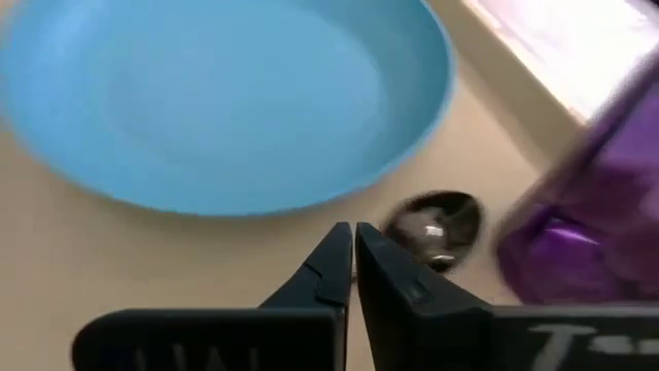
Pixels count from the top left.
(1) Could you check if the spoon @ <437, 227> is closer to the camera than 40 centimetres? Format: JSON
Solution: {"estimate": true}
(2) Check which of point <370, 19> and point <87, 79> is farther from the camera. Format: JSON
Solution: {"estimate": "point <370, 19>"}
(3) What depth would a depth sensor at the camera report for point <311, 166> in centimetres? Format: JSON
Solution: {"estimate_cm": 19.4}
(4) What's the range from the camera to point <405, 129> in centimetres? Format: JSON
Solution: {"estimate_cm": 20.4}
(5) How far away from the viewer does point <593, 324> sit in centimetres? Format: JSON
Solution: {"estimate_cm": 3.6}
